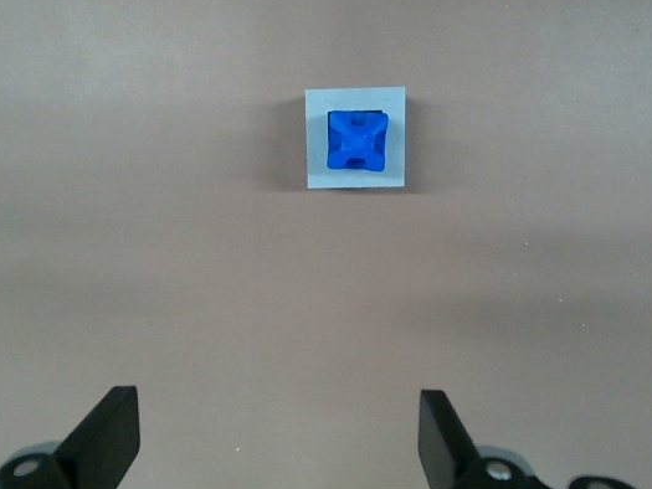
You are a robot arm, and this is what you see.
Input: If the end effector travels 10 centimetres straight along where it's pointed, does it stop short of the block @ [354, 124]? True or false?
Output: True
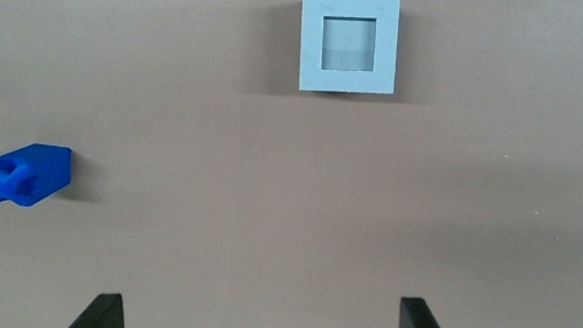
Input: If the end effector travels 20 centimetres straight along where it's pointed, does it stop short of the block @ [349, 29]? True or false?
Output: True
